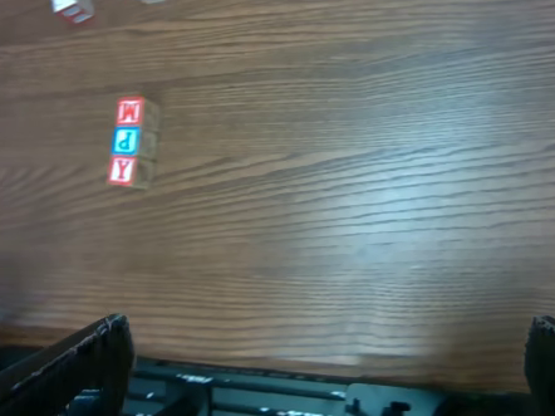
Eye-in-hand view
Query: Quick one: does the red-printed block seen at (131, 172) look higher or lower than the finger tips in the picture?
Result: Higher.
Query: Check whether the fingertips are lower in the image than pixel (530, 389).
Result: No.
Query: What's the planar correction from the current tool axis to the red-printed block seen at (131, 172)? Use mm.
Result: 200 millimetres to the left and 85 millimetres down.
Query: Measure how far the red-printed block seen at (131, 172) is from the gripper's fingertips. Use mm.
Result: Roughly 376 millimetres.
